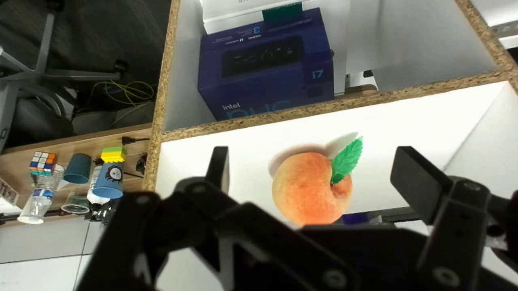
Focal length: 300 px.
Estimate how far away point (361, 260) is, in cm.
8.1
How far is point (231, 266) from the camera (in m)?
0.100
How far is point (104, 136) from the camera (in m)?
0.861
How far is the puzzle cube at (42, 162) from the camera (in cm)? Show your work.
Real span ≈ 7.2 cm
Endpoints: (41, 175), (44, 152)
Apparent span = √((44 − 41)² + (175 − 152)²) = 23 px
Depth = focal length × real span / apparent span = 300 × 7.2 / 23 = 93.9 cm
